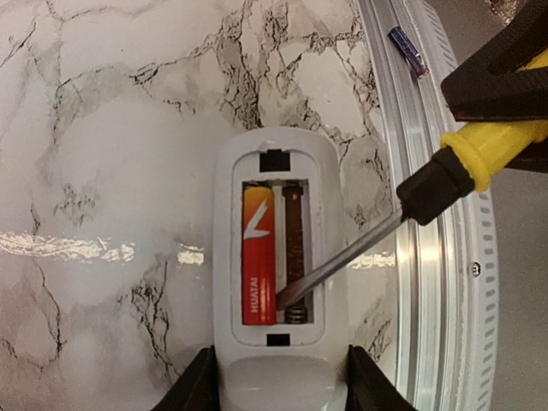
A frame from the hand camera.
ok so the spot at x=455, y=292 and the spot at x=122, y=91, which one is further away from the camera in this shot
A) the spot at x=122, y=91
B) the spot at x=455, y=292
B
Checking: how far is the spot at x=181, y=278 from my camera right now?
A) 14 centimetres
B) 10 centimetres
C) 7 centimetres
B
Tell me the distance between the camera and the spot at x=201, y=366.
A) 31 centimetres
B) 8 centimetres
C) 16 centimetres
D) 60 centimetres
B
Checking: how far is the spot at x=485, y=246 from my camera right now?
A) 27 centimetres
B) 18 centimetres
B
